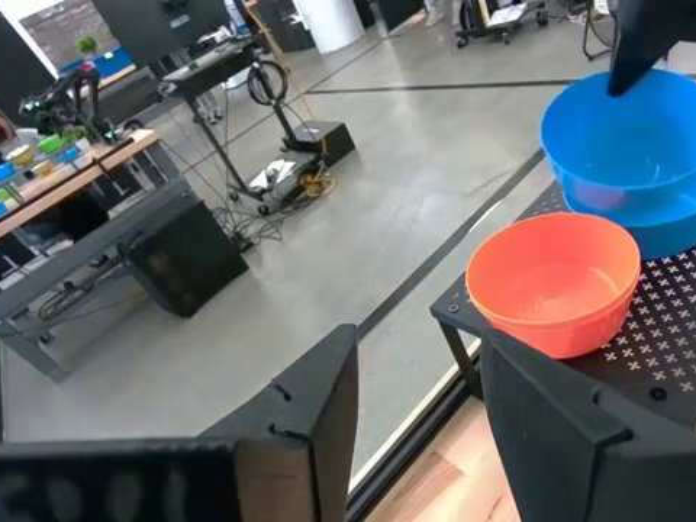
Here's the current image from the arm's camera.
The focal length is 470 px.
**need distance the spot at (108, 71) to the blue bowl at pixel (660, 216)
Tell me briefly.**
Estimated: 4.86 m.

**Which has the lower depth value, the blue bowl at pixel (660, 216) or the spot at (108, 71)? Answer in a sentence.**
The blue bowl at pixel (660, 216) is in front.

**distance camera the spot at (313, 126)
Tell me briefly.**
Somewhere near 3.49 m.

